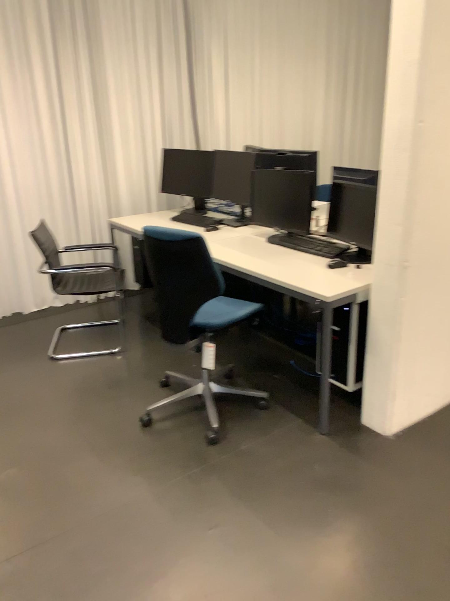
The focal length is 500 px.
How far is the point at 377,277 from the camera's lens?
2.28 m

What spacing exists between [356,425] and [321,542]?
32.1 inches

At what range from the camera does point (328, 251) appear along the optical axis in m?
2.87

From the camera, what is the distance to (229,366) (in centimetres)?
288

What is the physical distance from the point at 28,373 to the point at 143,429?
1058mm

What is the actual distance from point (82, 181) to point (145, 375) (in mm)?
1850

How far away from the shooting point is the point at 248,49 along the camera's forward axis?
14.9 feet

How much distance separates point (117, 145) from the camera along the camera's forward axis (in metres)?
4.14

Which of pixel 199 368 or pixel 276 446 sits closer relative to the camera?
pixel 276 446

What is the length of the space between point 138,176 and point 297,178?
186 centimetres

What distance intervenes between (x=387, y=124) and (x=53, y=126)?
8.92 feet

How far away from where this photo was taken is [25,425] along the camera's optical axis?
2.61 meters

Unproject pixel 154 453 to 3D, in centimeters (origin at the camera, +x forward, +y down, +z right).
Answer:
(235, 75, -33)

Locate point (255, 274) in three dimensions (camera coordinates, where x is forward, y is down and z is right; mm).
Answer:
(2631, -102, 166)

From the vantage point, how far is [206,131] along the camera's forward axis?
456cm

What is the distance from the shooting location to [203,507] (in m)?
2.02

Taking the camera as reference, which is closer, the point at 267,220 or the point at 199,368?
the point at 199,368

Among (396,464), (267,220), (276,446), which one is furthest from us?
(267,220)

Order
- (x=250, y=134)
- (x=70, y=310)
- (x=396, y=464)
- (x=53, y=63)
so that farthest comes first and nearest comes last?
1. (x=250, y=134)
2. (x=70, y=310)
3. (x=53, y=63)
4. (x=396, y=464)

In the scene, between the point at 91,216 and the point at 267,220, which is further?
the point at 91,216

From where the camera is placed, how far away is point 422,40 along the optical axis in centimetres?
186

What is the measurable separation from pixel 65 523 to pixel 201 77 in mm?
3740

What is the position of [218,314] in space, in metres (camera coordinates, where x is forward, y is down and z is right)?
(2.45, 0.10, -0.03)
